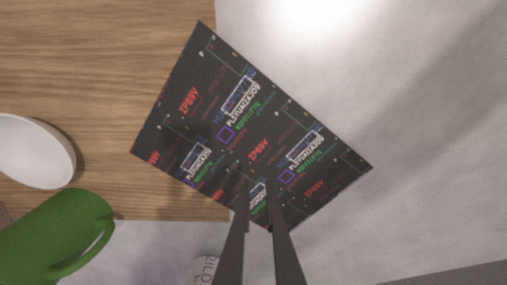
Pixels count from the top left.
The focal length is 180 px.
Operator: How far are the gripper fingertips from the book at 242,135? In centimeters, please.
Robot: 8.1
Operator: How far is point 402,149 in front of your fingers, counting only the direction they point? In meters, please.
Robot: 0.087
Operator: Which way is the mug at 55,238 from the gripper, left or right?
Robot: left
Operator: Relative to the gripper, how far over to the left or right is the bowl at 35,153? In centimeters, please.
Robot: 27.5 left
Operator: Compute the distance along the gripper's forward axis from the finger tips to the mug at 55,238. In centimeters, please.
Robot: 1.5
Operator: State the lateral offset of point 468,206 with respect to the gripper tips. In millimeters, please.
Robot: 298 right
